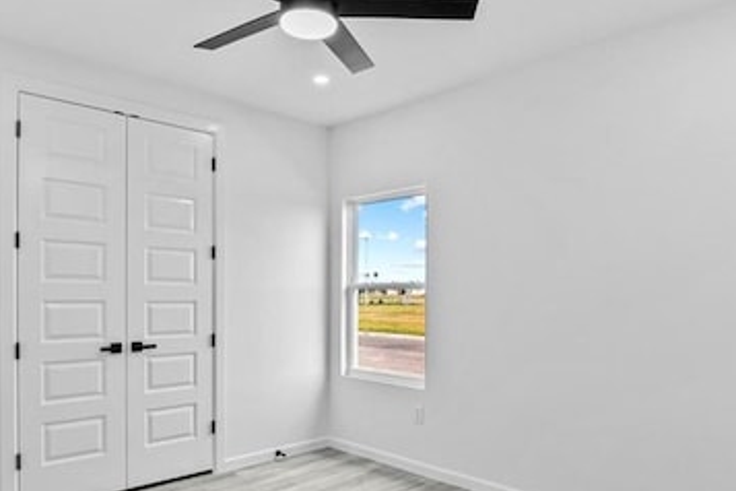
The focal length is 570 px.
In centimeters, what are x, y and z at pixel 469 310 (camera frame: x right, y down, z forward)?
(70, 46, 397)

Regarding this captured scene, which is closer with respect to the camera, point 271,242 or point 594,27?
point 594,27

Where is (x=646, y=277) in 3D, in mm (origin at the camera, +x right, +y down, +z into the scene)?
(1512, 183, 3127)

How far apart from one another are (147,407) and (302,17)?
111 inches

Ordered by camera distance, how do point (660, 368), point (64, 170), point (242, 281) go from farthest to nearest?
1. point (242, 281)
2. point (64, 170)
3. point (660, 368)

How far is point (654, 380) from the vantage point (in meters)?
3.05

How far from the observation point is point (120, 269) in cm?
377

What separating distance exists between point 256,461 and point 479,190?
266 centimetres

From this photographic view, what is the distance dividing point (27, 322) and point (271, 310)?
1.77 metres

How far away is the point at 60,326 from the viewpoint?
11.4 feet

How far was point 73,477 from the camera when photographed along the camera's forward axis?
3461 millimetres

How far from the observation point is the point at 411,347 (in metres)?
4.50

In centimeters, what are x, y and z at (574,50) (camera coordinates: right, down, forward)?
(123, -115, 352)

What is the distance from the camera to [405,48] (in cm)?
353

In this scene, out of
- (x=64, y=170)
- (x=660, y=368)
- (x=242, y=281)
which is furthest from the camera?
(x=242, y=281)

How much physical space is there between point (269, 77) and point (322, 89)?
42 cm

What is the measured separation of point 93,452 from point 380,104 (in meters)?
3.20

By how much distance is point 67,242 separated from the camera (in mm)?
3544

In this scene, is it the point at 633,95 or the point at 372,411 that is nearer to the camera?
the point at 633,95

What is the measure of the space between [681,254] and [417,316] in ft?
6.46

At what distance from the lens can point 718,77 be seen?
2.95m

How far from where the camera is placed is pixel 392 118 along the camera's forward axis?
461cm
